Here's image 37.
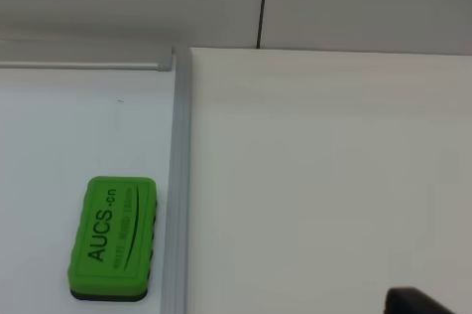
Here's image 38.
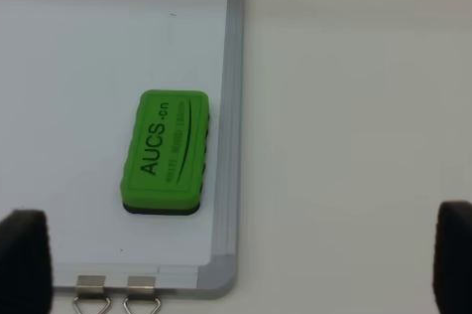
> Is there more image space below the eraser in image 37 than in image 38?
no
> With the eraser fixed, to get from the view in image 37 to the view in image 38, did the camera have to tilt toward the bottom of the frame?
yes
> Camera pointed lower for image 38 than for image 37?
yes
